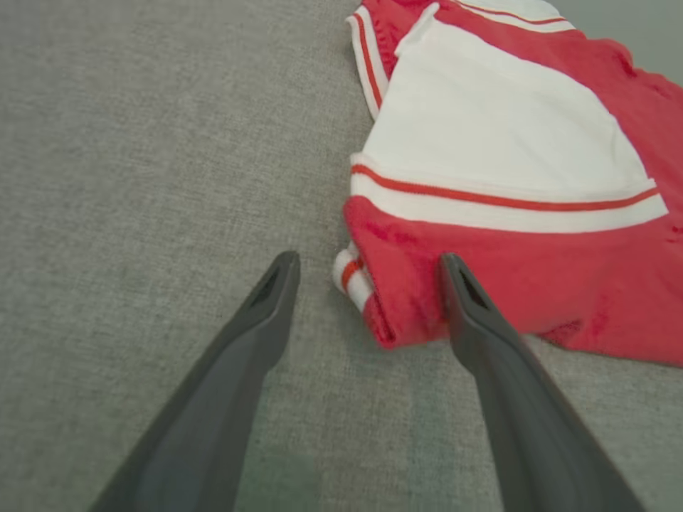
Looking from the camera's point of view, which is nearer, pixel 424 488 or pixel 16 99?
pixel 424 488

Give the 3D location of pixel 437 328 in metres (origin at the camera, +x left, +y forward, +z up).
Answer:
(-0.029, 0.101, -0.021)

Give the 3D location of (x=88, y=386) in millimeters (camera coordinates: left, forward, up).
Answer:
(67, 93, -35)

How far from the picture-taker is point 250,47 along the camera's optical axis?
159 mm

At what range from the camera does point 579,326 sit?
12.5cm

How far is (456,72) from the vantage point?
0.160 m

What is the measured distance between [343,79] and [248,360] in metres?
0.140

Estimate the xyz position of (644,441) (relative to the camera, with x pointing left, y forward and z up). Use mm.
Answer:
(-113, 121, -70)

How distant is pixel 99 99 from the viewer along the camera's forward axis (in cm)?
12.9

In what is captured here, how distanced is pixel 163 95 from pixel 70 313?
0.089 meters

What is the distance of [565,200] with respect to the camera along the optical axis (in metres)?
0.136

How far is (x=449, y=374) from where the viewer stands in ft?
0.374

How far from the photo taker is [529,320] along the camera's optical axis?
0.117 m

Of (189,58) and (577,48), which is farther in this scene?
(577,48)

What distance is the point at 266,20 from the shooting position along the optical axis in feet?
0.562

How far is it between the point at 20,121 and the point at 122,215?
0.055 metres

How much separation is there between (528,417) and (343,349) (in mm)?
60

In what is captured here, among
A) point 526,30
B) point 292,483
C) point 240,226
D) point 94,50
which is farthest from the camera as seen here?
point 526,30

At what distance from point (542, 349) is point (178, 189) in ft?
0.471

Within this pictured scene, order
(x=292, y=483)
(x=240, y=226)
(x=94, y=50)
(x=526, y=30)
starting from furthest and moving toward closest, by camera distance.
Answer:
(x=526, y=30) → (x=94, y=50) → (x=240, y=226) → (x=292, y=483)

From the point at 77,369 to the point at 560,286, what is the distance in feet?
0.502

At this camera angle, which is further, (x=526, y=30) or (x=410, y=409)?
(x=526, y=30)

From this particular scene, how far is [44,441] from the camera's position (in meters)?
0.087
